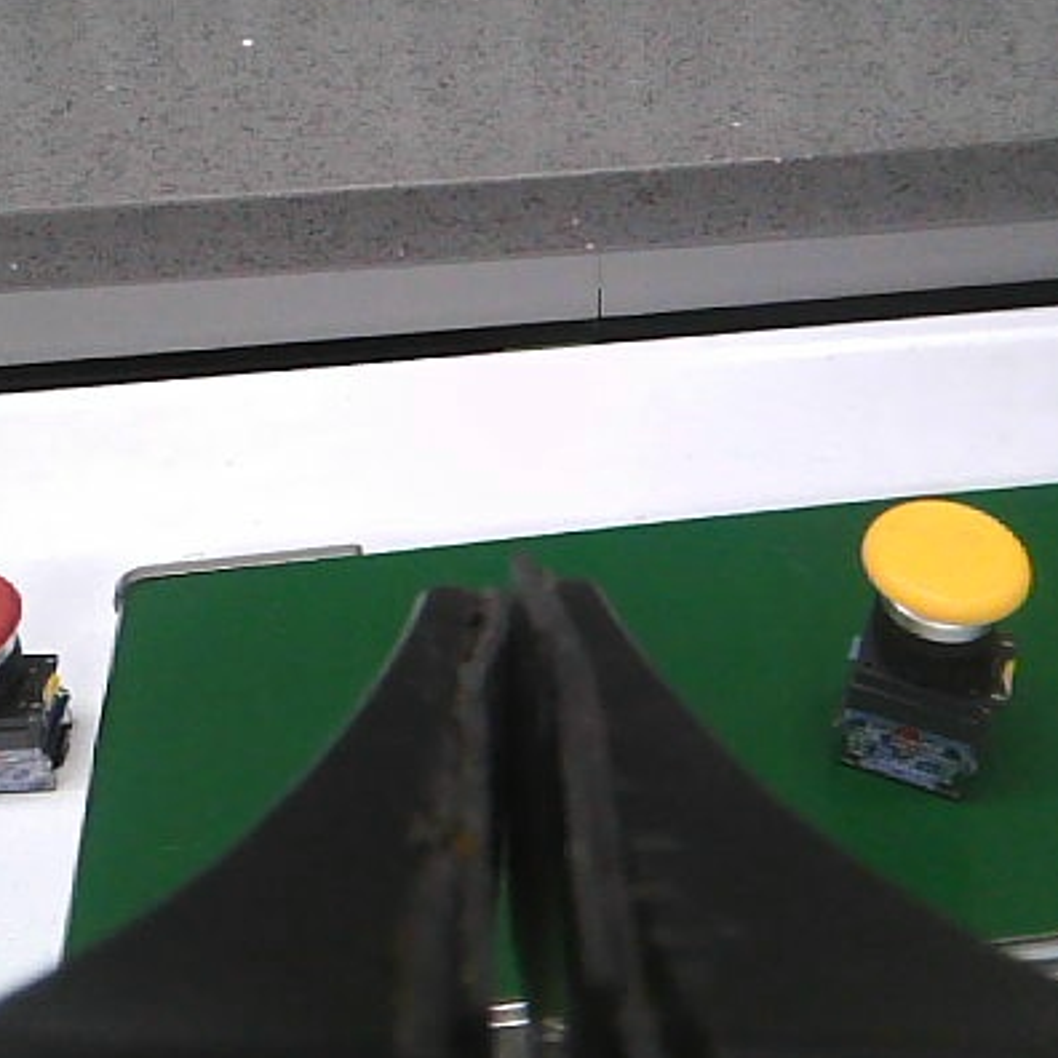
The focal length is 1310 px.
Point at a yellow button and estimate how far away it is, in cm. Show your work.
Location: (936, 554)
Edge pixels: (864, 562), (1027, 562)
Span in pixels = 1027 - 864 = 163 px
Real span ≈ 3.8 cm
Distance from the camera = focal length * real span / span in pixels = 1310 * 3.8 / 163 = 30.5 cm
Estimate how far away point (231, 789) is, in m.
0.364
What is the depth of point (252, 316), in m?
0.608
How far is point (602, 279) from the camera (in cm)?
60.9
